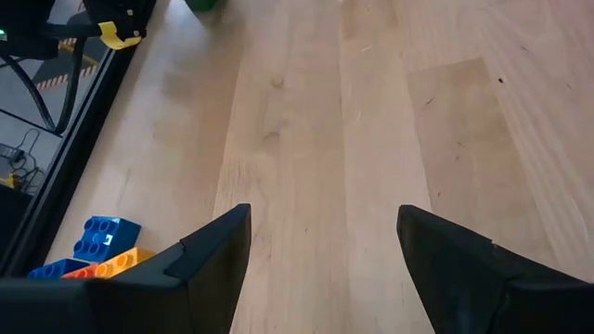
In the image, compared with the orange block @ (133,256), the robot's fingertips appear higher.
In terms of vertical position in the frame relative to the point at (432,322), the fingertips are further up.
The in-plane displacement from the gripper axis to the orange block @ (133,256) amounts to 12 cm left and 6 cm down.
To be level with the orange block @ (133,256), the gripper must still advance 6 cm.
